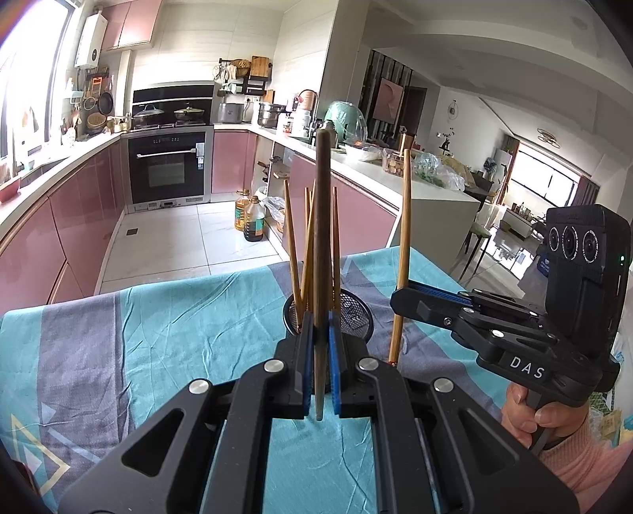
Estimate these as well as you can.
- closer to camera: the spot at pixel (235, 370) or the spot at pixel (414, 355)?
- The spot at pixel (235, 370)
- i need the depth for the spot at pixel (354, 453)
Give it in meters.
- Approx. 0.188m
- Please tell me whether the spot at pixel (157, 195) or the spot at pixel (443, 233) is farther from the camera.
- The spot at pixel (157, 195)
- What depth does the camera see the spot at pixel (284, 110) at, in meters?
- Approx. 1.730m
- Guess how far the spot at pixel (258, 139) is from the lens. Give it in meters.
- Approx. 1.829m
